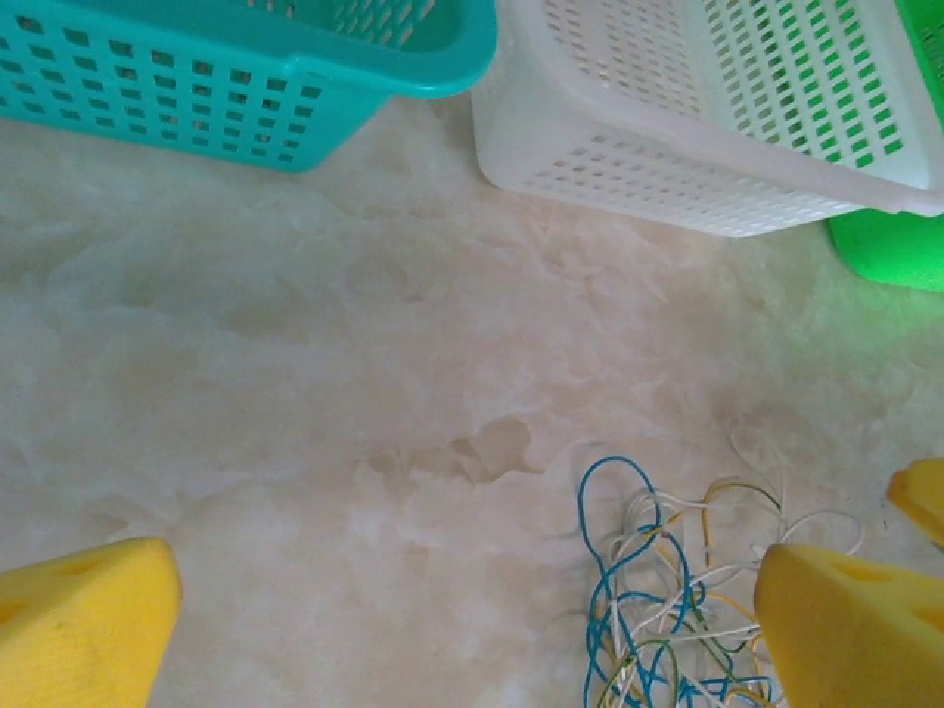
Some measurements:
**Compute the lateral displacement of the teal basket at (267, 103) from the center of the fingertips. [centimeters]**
6.7cm to the left

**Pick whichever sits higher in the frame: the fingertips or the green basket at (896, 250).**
the green basket at (896, 250)

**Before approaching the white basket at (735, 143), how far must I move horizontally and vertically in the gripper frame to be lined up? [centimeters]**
10.2cm to the right and 4.9cm up

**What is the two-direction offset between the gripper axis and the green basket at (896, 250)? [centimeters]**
28.5cm to the right and 3.0cm down

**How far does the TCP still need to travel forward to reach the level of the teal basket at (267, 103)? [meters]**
around 0.143m

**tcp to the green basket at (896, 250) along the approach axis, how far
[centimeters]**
around 30.8cm

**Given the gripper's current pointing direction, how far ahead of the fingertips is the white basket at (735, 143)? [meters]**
around 0.164m

